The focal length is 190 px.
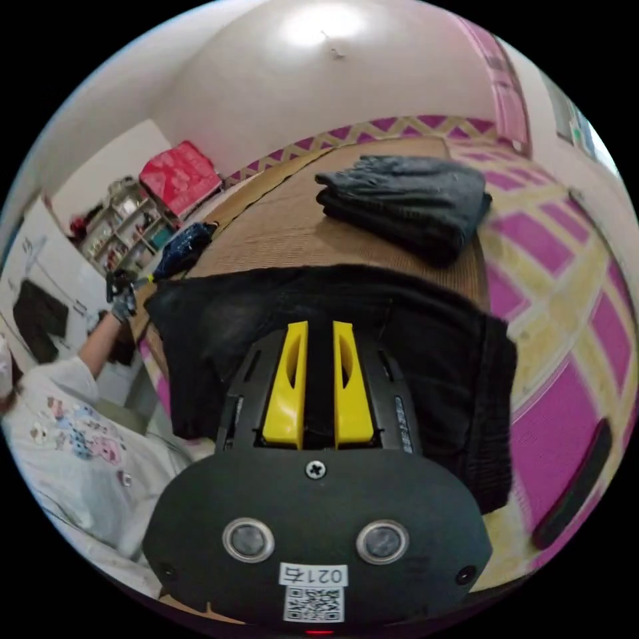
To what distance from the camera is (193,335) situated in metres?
0.364

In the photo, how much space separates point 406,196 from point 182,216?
297.9cm

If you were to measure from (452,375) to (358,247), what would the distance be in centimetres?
27.8

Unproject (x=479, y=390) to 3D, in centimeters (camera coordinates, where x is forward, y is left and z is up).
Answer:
(13.2, -14.6, -6.2)

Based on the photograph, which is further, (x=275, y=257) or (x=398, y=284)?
(x=275, y=257)

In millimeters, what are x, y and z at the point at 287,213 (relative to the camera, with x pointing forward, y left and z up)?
(569, 118, 370)

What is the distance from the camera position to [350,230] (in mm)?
380

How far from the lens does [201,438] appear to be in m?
0.244

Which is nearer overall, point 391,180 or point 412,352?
point 412,352

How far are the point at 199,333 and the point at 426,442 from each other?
0.430 meters

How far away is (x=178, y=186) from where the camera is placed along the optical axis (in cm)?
171.6

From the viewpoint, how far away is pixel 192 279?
567mm

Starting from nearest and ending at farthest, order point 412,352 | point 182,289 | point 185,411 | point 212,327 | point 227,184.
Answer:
point 412,352, point 185,411, point 212,327, point 182,289, point 227,184

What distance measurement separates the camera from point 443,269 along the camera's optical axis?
0.253 metres

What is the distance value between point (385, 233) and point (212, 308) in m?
0.401

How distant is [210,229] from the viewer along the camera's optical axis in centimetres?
77.4

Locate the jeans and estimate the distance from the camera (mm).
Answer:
[426, 333], 185 mm

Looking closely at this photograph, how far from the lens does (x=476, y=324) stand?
155 mm
